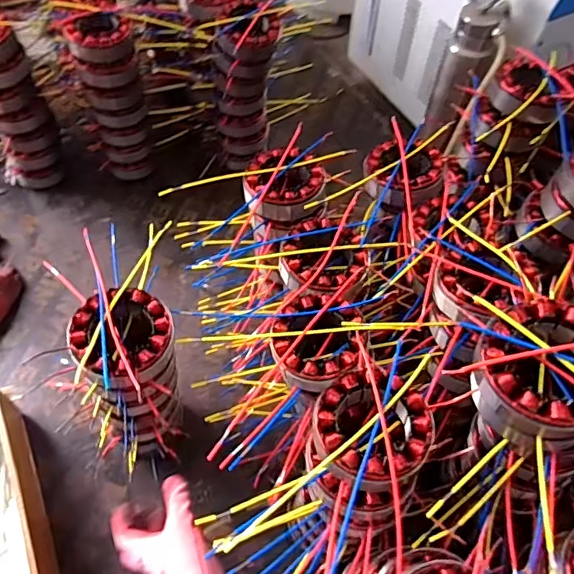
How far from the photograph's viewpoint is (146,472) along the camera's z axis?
59.8cm

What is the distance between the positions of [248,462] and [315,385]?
0.798 feet

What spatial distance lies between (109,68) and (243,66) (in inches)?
7.05

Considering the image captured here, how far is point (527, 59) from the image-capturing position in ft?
1.91

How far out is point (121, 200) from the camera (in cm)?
83.2

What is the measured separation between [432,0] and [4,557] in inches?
35.31

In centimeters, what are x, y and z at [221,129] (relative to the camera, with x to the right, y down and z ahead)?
(-10.3, -24.9, 79.2)

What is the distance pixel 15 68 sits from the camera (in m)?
0.68

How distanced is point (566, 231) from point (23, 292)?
0.70m

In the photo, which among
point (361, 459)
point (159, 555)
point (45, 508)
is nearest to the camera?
point (361, 459)

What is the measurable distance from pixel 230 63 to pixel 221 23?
4.9cm

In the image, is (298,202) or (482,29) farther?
(482,29)

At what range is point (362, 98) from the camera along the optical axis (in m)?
0.96

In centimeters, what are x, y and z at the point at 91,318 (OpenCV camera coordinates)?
(-17.0, 2.8, 43.5)

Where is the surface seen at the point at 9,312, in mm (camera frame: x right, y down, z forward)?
(-394, 36, 711)

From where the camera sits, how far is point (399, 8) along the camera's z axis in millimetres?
783

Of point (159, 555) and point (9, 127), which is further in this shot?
point (9, 127)

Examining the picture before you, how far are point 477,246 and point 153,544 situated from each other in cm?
42.1

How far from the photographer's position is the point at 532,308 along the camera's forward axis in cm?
34.0

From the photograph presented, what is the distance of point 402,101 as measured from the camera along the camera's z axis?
2.879 ft

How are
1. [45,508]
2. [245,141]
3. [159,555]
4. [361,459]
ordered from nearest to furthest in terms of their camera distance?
[361,459], [159,555], [45,508], [245,141]

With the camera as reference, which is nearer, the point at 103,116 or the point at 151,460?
the point at 151,460

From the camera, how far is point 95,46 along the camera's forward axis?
2.103 feet
